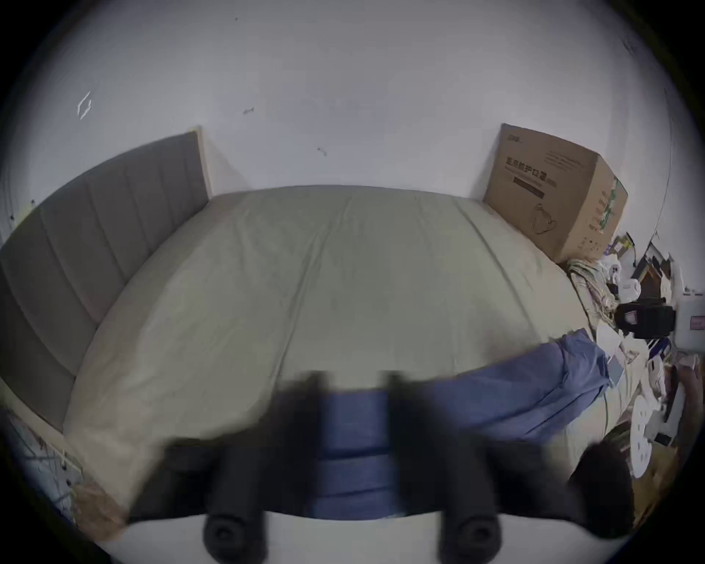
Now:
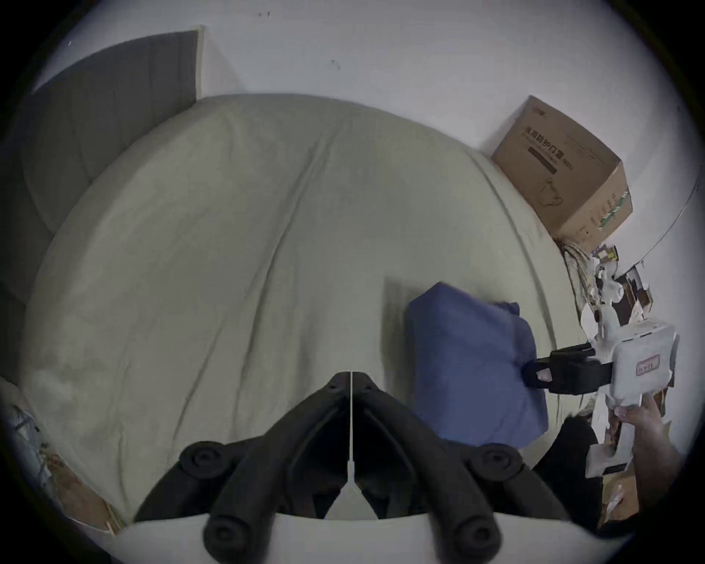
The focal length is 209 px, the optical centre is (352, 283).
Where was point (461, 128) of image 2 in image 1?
[448, 181]
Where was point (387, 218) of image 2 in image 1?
[371, 311]
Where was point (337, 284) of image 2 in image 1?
[328, 376]
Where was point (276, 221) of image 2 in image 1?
[283, 330]
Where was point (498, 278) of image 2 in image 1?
[483, 338]
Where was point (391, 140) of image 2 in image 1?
[378, 223]
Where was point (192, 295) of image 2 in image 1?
[227, 388]
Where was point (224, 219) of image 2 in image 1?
[245, 330]
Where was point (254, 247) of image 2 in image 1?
[268, 352]
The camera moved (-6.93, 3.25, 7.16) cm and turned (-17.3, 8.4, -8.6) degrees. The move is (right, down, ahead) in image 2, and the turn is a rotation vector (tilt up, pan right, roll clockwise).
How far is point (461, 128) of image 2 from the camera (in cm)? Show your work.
Match in image 1: (448, 181)
Lens distortion: too large to triangulate
Depth ≈ 75.1 cm
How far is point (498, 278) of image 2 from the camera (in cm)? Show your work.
Match in image 1: (483, 338)
Lens distortion: too large to triangulate
Depth ≈ 29.1 cm
